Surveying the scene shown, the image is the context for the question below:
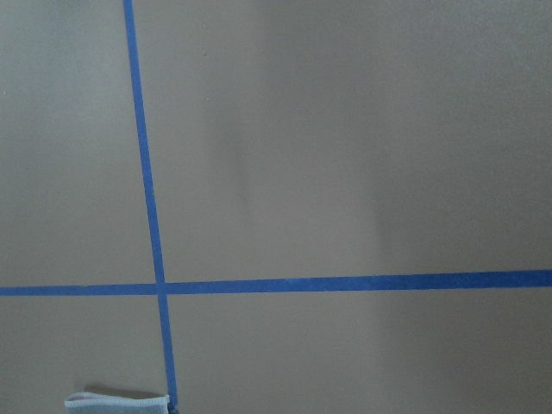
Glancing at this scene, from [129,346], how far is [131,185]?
0.148 m

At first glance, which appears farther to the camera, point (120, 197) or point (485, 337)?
point (120, 197)

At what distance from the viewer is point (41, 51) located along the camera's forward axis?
1.340 ft

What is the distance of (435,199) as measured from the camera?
253 mm

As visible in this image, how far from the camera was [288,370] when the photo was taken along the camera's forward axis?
30.0 centimetres

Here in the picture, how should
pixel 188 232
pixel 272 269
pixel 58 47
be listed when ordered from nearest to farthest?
pixel 272 269 → pixel 188 232 → pixel 58 47

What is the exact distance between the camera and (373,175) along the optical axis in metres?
0.269

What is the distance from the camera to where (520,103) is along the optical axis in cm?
23.2

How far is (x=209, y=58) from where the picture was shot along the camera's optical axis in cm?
32.2

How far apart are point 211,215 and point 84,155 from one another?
0.158 metres

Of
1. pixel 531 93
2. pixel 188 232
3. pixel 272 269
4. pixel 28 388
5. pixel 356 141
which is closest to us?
pixel 531 93

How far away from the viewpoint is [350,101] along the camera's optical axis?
0.274 m

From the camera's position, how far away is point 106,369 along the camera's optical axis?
1.246 feet

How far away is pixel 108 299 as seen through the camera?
377 mm

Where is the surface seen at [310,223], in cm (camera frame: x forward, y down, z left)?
(29.0, 1.3, -2.5)

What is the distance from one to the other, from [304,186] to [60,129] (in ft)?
0.881

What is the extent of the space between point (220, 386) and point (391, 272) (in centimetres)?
17.1

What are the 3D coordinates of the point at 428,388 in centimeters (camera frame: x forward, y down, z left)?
(25.8, 11.9, -9.9)

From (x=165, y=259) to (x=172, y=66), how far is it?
6.51 inches

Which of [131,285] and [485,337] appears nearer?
[485,337]

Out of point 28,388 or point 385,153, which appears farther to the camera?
point 28,388

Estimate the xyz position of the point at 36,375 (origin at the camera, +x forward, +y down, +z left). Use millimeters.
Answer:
(426, 183, 258)
